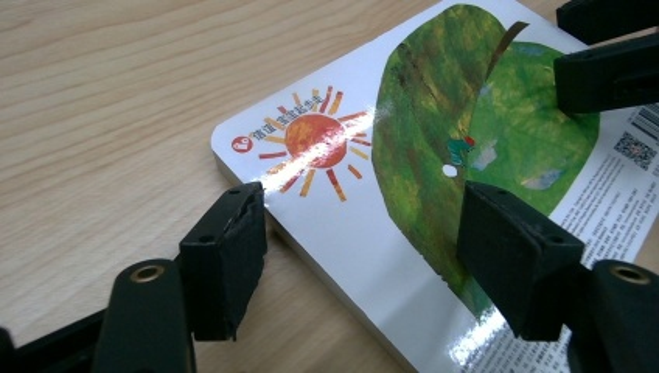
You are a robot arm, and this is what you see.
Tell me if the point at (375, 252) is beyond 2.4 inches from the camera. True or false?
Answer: true
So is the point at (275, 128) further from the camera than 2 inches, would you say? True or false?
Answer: true
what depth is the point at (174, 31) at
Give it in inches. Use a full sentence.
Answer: The distance from the camera to the point at (174, 31) comes out to 5.9 inches.
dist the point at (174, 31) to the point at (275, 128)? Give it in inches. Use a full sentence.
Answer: The actual distance between the point at (174, 31) and the point at (275, 128) is close to 3.4 inches.
